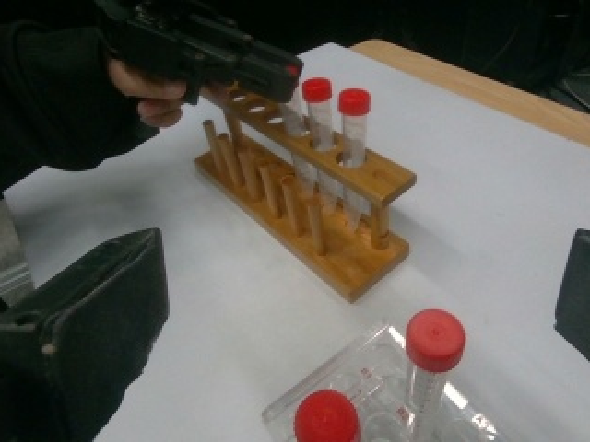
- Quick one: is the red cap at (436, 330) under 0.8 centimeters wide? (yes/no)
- no
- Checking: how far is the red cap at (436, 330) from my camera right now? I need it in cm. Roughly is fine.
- around 14 centimeters
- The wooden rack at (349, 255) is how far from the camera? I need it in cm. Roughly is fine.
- around 32 centimeters
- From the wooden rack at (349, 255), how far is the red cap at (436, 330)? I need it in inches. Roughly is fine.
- around 7 inches
